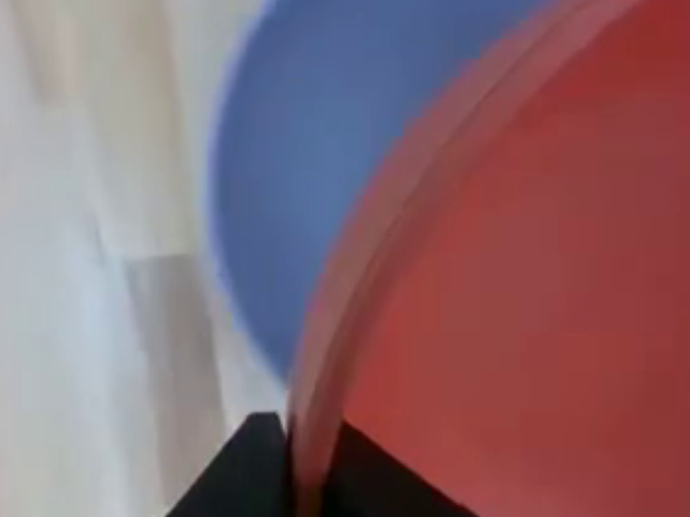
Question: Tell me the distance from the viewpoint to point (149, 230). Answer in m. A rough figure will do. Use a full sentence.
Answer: Relative to the camera, point (149, 230) sits at a depth of 0.30m.

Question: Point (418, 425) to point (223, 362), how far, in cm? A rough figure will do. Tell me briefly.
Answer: Straight-line distance, point (418, 425) to point (223, 362): 19cm.

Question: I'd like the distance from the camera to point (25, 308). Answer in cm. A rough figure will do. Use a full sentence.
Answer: The range from the camera to point (25, 308) is 29cm.

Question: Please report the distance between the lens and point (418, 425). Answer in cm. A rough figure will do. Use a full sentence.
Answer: Point (418, 425) appears at a camera distance of 13cm.

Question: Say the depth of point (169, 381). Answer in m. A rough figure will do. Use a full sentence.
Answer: From the lens, point (169, 381) is about 0.30m away.

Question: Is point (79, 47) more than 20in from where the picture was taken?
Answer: nope

